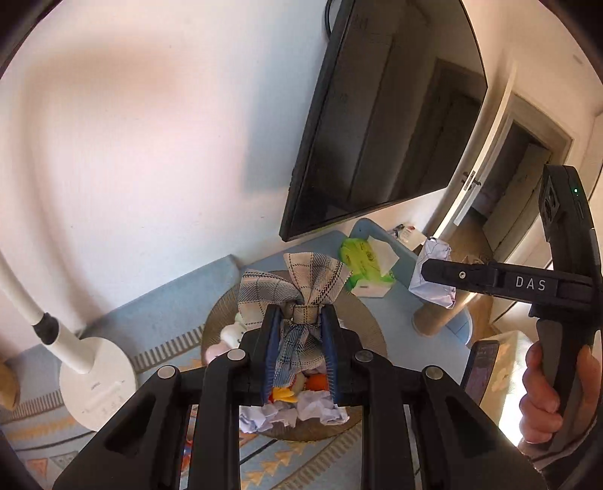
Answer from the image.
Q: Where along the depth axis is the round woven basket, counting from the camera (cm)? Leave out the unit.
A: 34.6
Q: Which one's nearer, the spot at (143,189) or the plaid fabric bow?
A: plaid fabric bow
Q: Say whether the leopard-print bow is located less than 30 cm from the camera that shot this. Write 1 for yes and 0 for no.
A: Can't see any leopard-print bow.
